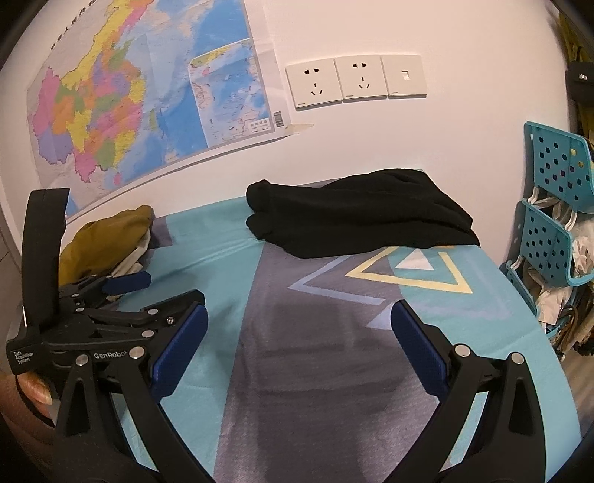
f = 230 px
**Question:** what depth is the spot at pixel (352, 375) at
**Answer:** 7.0 inches

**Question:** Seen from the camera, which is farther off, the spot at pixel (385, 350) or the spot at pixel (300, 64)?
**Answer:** The spot at pixel (300, 64)

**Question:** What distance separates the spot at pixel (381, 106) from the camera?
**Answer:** 11.1 inches

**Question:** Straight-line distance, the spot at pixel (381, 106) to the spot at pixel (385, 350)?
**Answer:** 12.8 inches

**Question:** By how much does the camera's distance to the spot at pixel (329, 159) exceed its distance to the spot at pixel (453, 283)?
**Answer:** 4.5 inches

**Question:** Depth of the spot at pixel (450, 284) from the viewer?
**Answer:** 8.9 inches

